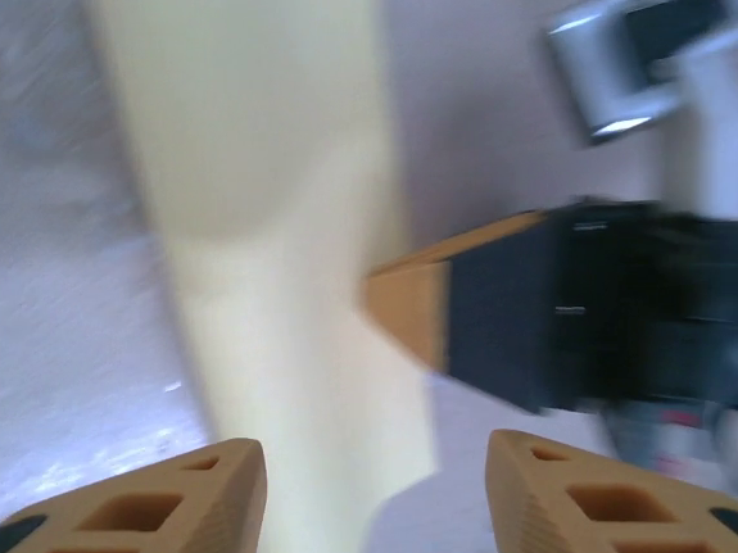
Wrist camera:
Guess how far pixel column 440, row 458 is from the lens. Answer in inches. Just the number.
8.8
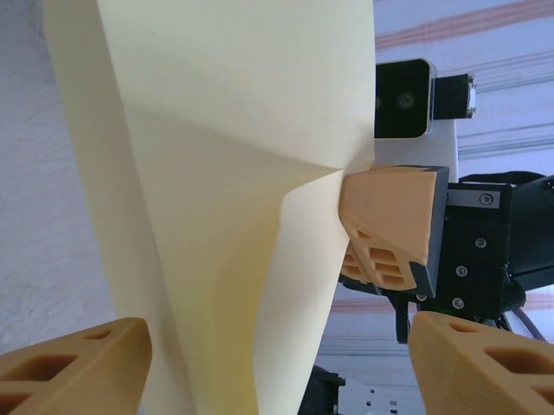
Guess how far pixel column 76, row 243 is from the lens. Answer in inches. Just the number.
10.1
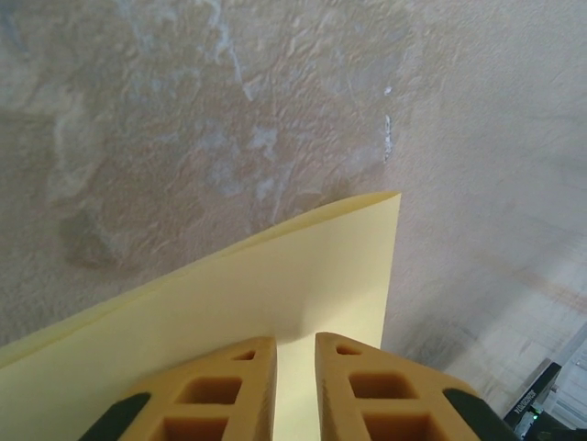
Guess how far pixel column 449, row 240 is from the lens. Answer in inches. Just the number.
5.3
